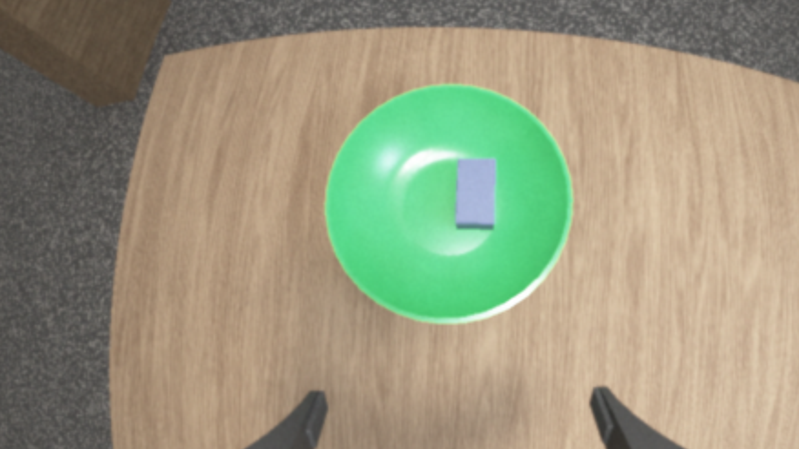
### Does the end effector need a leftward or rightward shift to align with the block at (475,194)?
right

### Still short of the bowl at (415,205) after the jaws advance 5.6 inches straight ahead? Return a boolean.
true

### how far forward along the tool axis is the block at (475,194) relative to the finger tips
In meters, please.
0.207

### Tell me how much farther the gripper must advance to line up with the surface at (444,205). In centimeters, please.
23.0

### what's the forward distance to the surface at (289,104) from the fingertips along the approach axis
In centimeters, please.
29.6

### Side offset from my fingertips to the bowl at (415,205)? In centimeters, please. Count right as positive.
-3.2

